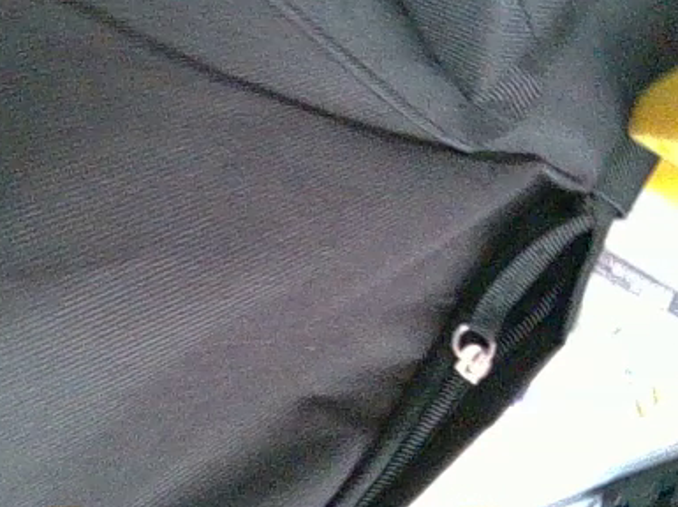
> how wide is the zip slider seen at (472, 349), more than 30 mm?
nope
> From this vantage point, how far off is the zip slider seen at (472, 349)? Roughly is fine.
approx. 8 in
